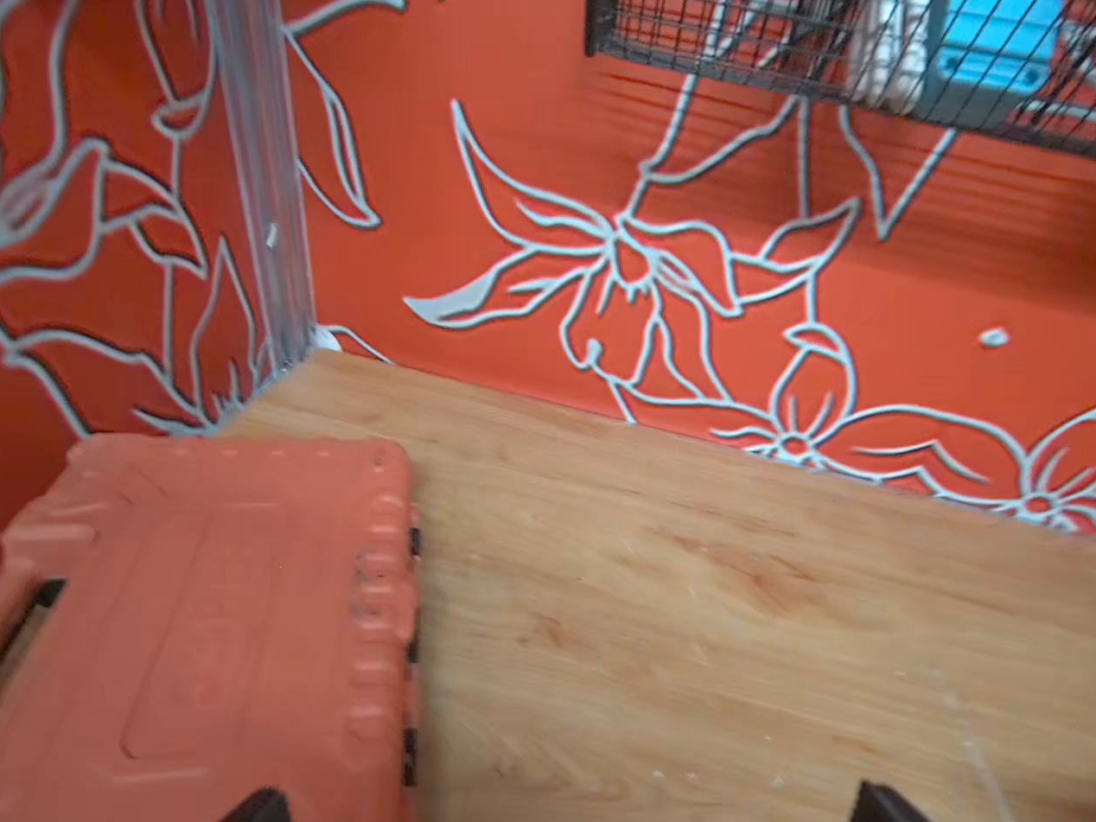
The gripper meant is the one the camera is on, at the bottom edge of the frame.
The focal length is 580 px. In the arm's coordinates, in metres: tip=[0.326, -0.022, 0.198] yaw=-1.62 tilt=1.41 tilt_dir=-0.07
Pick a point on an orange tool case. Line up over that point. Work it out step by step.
Orange tool case: pixel (213, 670)
Spot straight below the gripper: below the image
Gap right in the image ≈ -0.131 m
Gap up in the image ≈ 0.109 m
Image right, in the arm's axes = (cos(yaw), sin(yaw)) = (cos(-1.62), sin(-1.62)) = (-0.049, -0.999)
Image up, in the arm's axes = (-sin(yaw), cos(yaw)) = (0.999, -0.049)
Move = gap right × image right + gap up × image up = -0.131 × (-0.049, -0.999) + 0.109 × (0.999, -0.049) = (0.115, 0.126) m
Target = tip + move = (0.326, -0.022) + (0.115, 0.126) = (0.441, 0.104) m
Distance to move = √(0.115² + 0.126²) = 0.171 m
Already lined up (within 0.02 m)? 0.171 ≥ 0.02, so no
